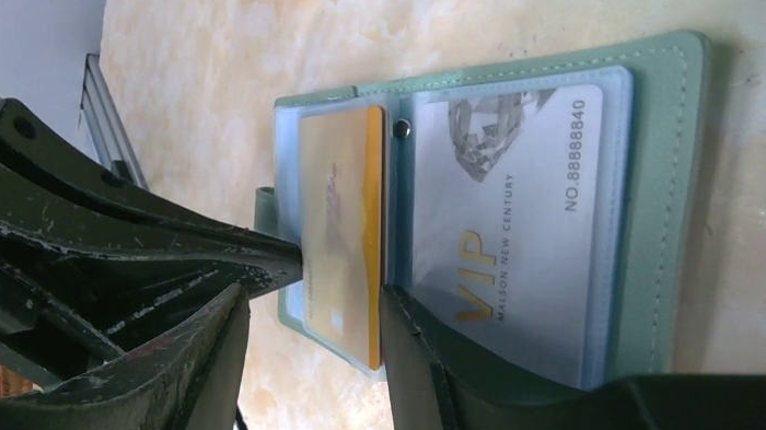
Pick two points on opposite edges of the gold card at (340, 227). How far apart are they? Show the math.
Physical span ≈ 8.9 cm
Edges: (340, 111), (340, 356)
Apparent span = 356 - 111 = 245 px
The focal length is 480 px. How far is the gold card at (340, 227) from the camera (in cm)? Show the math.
Distance = focal length × physical span / apparent span = 480 × 8.9 / 245 = 17.4 cm
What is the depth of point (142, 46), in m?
0.400
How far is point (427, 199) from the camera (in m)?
0.141
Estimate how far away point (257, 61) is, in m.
0.242
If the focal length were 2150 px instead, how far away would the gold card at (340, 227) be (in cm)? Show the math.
Distance = focal length × physical span / apparent span = 2150 × 8.9 / 245 = 78.1 cm
